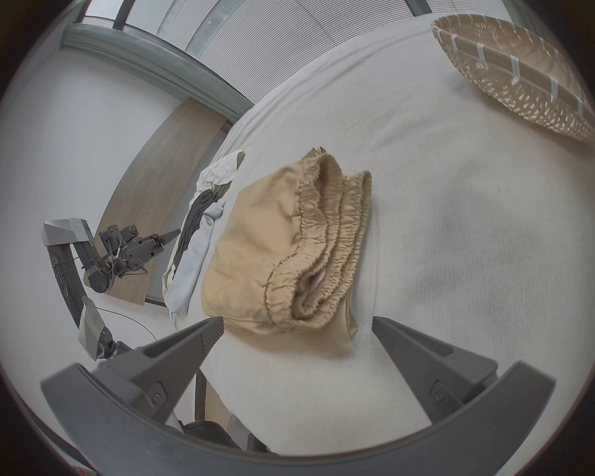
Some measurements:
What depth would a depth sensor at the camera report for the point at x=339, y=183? Roughly 14cm from the viewpoint.
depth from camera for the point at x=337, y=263 The camera is 12cm from the point at x=337, y=263.
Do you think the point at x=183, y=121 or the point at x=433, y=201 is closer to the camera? Closer: the point at x=433, y=201
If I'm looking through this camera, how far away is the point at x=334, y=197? The point at x=334, y=197 sits about 14cm away.
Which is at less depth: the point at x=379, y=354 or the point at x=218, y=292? It looks like the point at x=379, y=354 is nearer.
